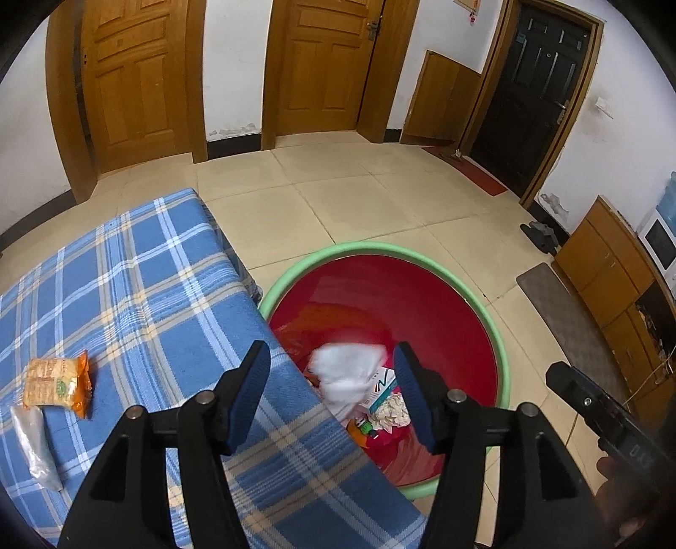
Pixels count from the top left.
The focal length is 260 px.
[request] How far from the point at 530,340 is the point at 527,300? In centimetres, please.
[reply] about 24 centimeters
[request] camera to the point at 530,340 distance pls
In centimetres, please.
[reply] about 88 centimeters
[request] How far off is the point at 527,300 from whoever took this picture? In centimetres, please.
[reply] about 103 centimeters
[request] The point at 352,176 — depth? In centimetres, please.
[reply] about 144 centimeters
[request] I need to know if the point at 298,104 is closer than 330 centimeters to the camera.
[reply] yep
[request] Could you check if the point at 305,232 is closer to the camera than 60 centimeters?
[reply] nope
[request] The point at 253,155 — depth? In centimetres, please.
[reply] about 146 centimeters
